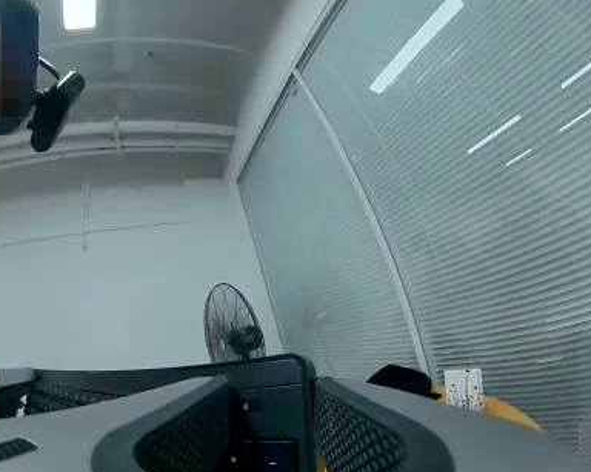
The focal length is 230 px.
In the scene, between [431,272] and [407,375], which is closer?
[407,375]

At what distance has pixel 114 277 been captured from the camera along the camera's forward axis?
1.399 meters

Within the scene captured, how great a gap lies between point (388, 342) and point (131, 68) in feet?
9.086

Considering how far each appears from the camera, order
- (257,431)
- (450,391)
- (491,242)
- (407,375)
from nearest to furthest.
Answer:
(257,431) < (450,391) < (491,242) < (407,375)

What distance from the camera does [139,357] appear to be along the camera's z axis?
49.28 inches

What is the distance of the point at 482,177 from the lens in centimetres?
56.8

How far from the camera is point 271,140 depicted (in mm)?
1493

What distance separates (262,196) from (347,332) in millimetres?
1075

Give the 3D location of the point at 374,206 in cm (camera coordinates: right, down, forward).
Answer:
(31.0, -11.7, 89.5)

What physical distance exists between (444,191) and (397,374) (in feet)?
1.968

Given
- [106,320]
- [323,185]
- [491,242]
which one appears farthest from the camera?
[106,320]

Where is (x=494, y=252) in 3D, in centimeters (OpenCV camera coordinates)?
(56.3, 3.5, 55.1)

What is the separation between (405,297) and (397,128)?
1.997ft

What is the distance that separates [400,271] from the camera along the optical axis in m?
0.816

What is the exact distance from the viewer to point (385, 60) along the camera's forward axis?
2.515 feet

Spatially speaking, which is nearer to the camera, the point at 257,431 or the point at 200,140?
the point at 257,431

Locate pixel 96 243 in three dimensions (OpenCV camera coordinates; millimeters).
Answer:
(-1530, 27, 1434)

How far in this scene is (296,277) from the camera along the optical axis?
1366 mm

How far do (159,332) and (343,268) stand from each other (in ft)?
4.380

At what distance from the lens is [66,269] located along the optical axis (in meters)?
1.242

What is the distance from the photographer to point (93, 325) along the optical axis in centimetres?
118.8

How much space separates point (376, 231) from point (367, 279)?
0.206m

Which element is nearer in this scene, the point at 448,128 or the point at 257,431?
the point at 257,431
